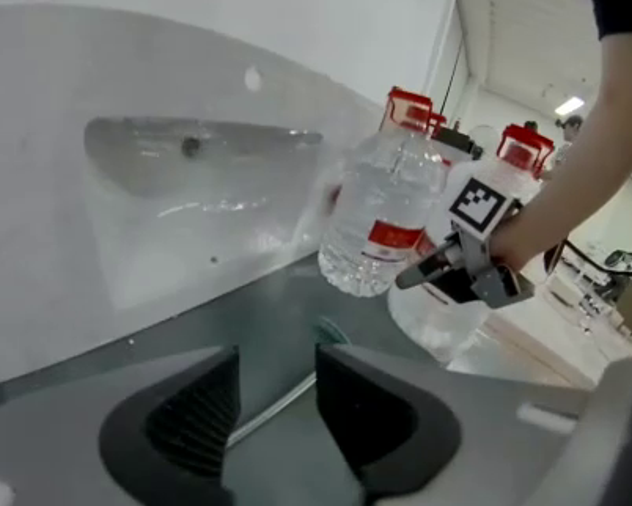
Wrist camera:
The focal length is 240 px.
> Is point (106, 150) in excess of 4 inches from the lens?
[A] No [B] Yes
B
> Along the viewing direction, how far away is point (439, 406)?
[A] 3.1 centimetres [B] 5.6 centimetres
B
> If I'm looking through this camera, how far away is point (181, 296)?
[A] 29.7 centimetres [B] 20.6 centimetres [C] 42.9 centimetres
C
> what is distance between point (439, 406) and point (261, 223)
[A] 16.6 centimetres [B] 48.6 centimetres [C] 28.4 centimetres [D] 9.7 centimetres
B
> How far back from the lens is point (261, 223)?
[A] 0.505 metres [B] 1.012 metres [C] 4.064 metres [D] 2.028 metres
A
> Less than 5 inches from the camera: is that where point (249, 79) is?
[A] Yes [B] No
B
